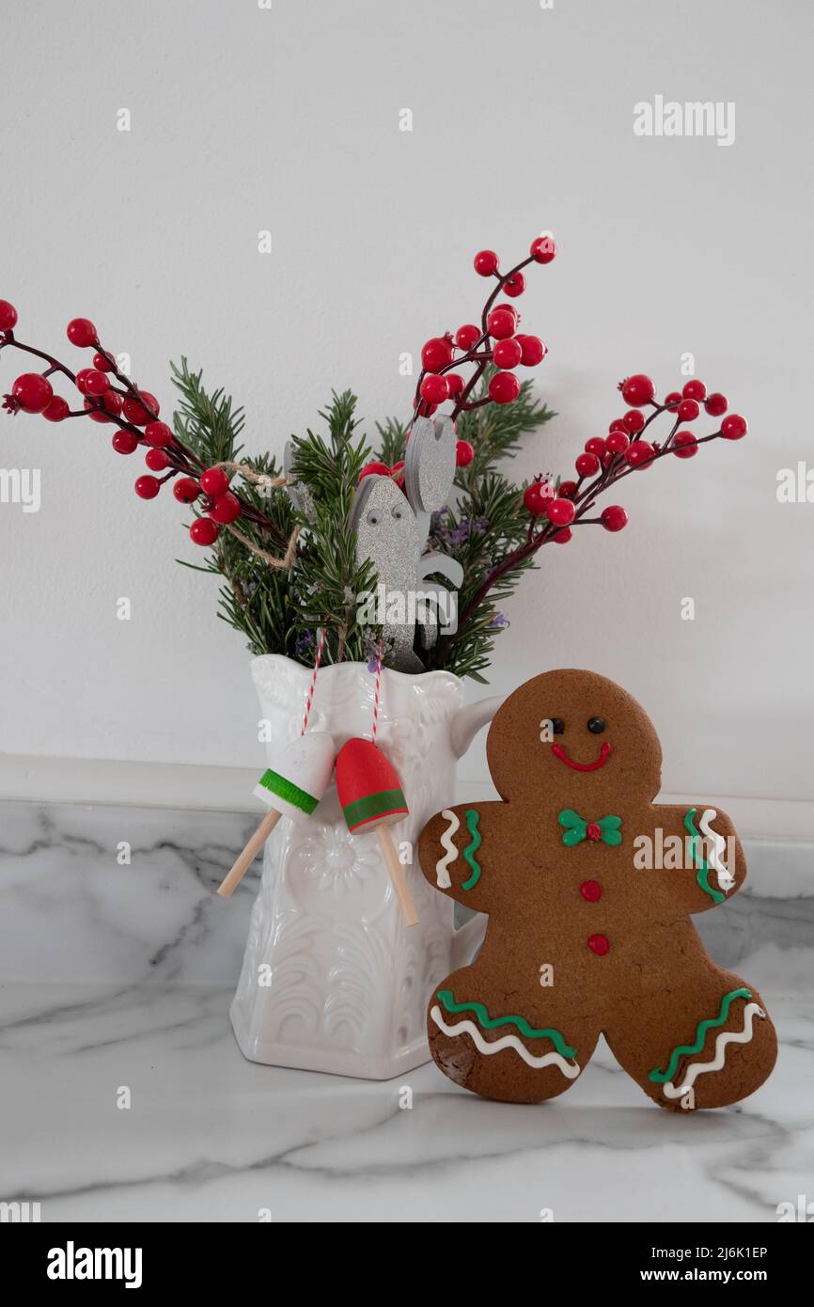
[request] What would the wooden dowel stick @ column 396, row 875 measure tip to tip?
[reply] The actual length of the wooden dowel stick @ column 396, row 875 is close to 1.6 inches.
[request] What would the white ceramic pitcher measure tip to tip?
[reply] The actual length of the white ceramic pitcher is close to 6.5 inches.
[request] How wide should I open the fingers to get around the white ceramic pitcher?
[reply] The width across the white ceramic pitcher works out to 3.6 inches.
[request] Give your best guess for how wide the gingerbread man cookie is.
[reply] The gingerbread man cookie measures 5.1 inches across.
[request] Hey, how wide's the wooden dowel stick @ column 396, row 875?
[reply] The width of the wooden dowel stick @ column 396, row 875 is 0.2 inches.
